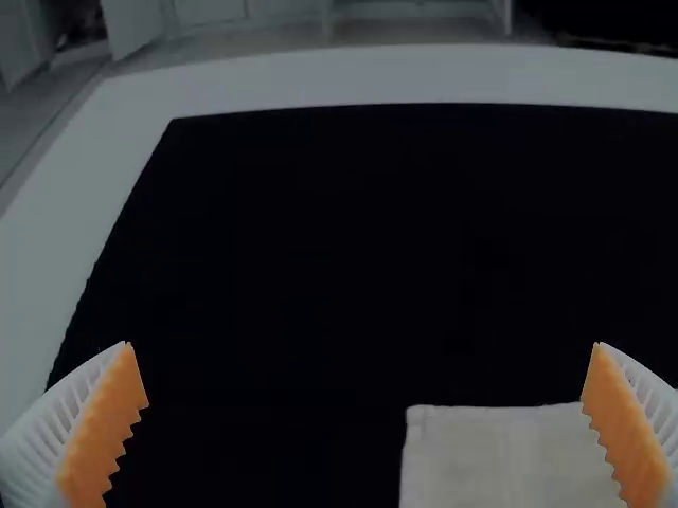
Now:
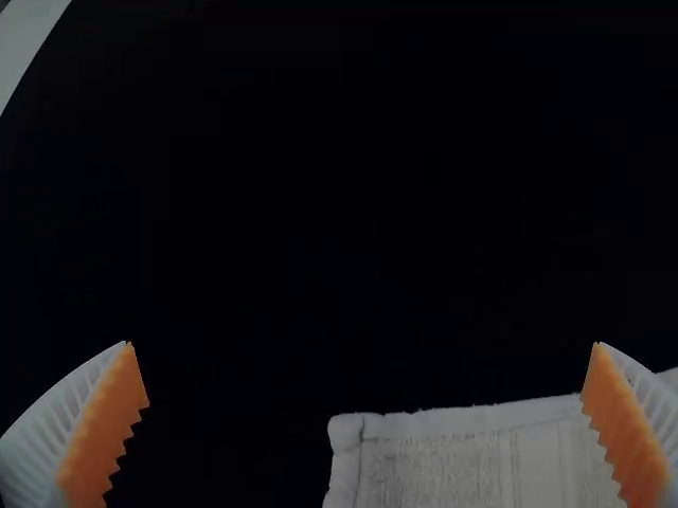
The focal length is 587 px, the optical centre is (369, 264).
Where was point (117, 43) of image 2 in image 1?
[232, 172]
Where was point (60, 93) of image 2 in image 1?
[188, 200]
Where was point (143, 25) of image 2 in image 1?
[252, 162]
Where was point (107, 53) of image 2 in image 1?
[225, 177]
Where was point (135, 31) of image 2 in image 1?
[245, 165]
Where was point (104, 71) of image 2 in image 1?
[225, 192]
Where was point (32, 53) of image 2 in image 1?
[143, 155]
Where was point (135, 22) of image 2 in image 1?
[244, 157]
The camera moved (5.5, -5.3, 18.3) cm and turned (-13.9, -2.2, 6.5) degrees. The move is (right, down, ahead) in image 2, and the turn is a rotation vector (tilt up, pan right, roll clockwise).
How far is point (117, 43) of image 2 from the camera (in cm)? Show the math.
Match in image 1: (232, 172)
Lens distortion: too large to triangulate
Depth by eye ~ 38.5 cm
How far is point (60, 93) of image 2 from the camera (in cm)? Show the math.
Match in image 1: (188, 200)
Lens distortion: too large to triangulate
Depth by eye ~ 36.3 cm
